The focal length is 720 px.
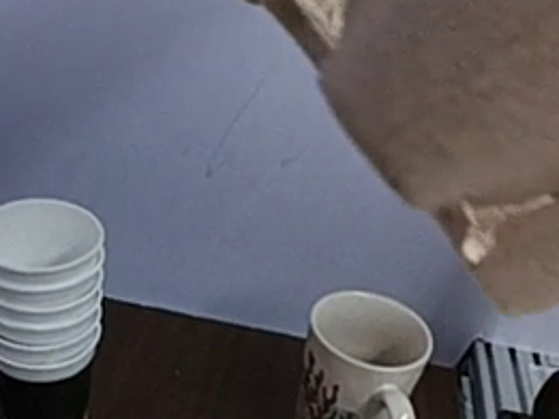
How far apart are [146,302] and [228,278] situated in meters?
0.101

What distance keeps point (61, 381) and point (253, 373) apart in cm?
22.4

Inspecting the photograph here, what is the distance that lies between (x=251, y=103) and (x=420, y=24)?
0.612 metres

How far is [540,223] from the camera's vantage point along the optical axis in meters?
0.090

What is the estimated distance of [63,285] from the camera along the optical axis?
1.462ft

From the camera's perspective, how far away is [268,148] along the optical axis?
2.274ft

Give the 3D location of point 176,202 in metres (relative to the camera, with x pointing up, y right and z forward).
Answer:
(0.008, -0.104, 0.731)

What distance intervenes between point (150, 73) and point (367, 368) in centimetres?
35.7

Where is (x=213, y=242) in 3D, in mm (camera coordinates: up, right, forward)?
(-34, -69, 747)

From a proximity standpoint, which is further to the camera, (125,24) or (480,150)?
(125,24)

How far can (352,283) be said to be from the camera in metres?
0.750

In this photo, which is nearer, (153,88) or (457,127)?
(457,127)

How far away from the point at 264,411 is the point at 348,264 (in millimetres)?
192

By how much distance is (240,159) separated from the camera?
27.64 inches

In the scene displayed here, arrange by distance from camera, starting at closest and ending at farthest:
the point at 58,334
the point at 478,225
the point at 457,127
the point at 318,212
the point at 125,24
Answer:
the point at 457,127, the point at 478,225, the point at 58,334, the point at 125,24, the point at 318,212

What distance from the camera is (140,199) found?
2.409ft

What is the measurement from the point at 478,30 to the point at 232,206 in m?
0.663

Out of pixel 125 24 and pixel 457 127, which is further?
pixel 125 24

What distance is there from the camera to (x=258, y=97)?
2.205ft

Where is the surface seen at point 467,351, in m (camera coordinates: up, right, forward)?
(-0.154, 0.209, 0.767)

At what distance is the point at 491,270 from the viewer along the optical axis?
10.1 cm

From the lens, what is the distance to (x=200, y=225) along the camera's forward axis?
0.739 metres

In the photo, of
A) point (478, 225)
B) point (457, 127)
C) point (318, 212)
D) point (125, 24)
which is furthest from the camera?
point (318, 212)
